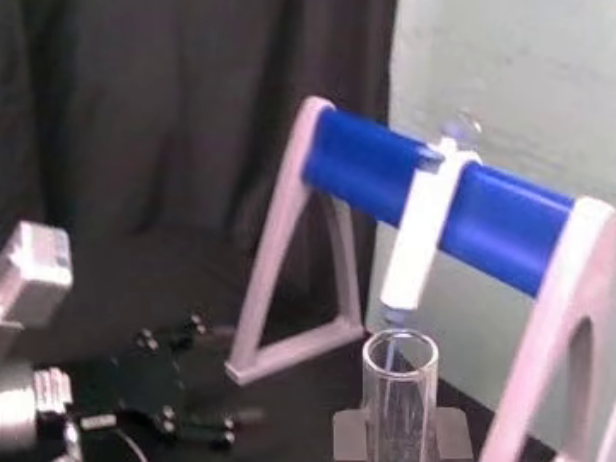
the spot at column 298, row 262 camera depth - 110.7 cm
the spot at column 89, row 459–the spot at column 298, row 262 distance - 58.9 cm
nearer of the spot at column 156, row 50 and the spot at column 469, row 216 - the spot at column 469, row 216
